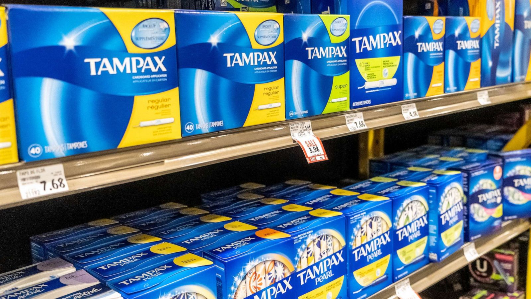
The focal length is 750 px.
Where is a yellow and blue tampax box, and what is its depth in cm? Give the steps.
Position in the image: (93, 78)
Opposite edges: (13, 78), (176, 80)
Apparent size = sqrt((176 - 13)^2 + (80 - 78)^2) = 163 px
True size: about 15.7 cm
Depth = focal length * true size / apparent size = 750 * 15.7 / 163 = 72.2 cm
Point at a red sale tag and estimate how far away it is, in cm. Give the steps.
Position in the image: (308, 141)
Opposite edges: (294, 122), (321, 160)
Apparent size = sqrt((321 - 294)^2 + (160 - 122)^2) = 47 px
True size: about 5.8 cm
Depth = focal length * true size / apparent size = 750 * 5.8 / 47 = 92.6 cm
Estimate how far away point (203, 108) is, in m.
0.821
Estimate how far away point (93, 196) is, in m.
1.042
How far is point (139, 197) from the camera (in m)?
1.096
